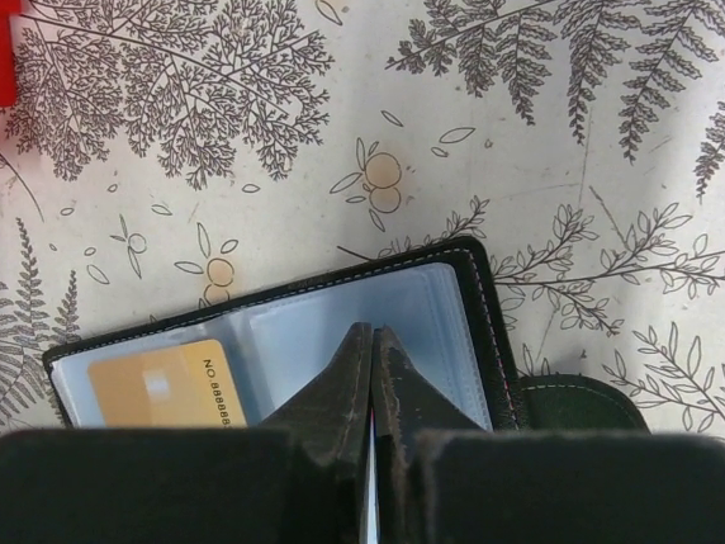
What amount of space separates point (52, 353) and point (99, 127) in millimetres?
83

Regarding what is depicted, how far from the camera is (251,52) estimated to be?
155 mm

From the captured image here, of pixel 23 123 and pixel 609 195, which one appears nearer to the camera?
pixel 609 195

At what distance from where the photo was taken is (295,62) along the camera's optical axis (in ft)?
0.50

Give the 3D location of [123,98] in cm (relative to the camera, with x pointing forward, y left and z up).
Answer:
(17.1, 7.4, 5.4)

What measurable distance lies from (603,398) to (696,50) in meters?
0.09

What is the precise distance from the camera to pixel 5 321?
20.5cm

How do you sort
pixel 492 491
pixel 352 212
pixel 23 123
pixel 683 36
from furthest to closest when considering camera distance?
pixel 23 123, pixel 352 212, pixel 683 36, pixel 492 491

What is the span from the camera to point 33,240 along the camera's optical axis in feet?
0.63

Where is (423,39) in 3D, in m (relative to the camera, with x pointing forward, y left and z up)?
(0.140, -0.016, 0.060)

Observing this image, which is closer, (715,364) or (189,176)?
(715,364)

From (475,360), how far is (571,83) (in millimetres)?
74

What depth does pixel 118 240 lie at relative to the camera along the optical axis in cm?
18.2

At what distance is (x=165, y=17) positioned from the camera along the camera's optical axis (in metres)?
0.16

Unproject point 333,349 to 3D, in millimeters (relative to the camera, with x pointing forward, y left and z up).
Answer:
(157, 8, -22)

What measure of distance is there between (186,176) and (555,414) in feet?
0.42

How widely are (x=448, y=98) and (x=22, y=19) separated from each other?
0.464 feet

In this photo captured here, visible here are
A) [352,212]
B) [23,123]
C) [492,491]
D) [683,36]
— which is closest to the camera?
[492,491]

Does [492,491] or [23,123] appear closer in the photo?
[492,491]

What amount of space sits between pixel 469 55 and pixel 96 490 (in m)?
0.13

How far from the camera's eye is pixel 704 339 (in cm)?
13.2

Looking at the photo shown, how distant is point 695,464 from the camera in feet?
0.11

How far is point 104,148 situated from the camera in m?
0.18
